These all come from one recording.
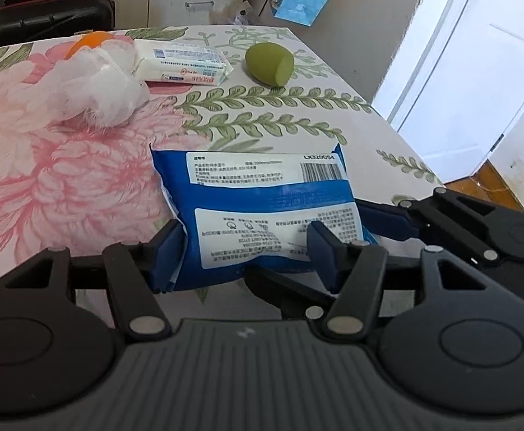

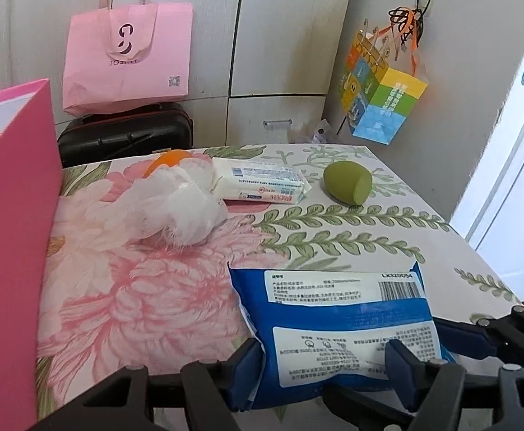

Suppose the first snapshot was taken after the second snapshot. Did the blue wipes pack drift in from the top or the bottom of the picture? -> the bottom
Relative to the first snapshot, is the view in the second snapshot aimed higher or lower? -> higher
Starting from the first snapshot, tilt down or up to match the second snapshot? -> up
